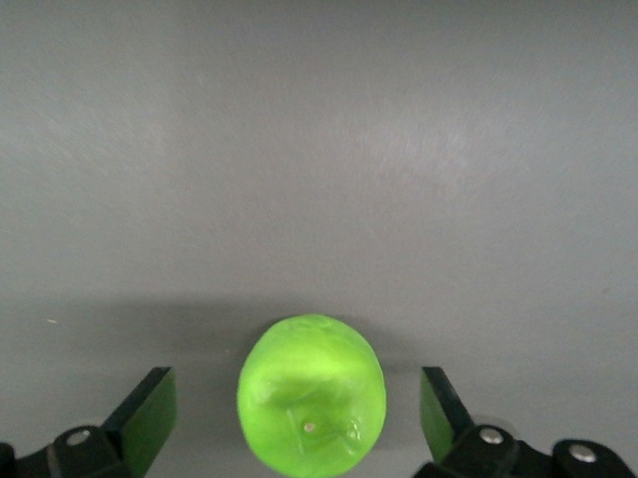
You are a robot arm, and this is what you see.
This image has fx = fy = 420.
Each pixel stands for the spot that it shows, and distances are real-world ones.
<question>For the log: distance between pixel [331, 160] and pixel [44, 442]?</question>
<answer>246mm</answer>
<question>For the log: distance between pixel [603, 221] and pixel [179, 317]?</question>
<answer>264mm</answer>
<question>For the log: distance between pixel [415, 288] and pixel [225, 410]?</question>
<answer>137mm</answer>
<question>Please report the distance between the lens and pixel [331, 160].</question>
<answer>250mm</answer>
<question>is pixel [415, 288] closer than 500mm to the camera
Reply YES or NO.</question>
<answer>YES</answer>
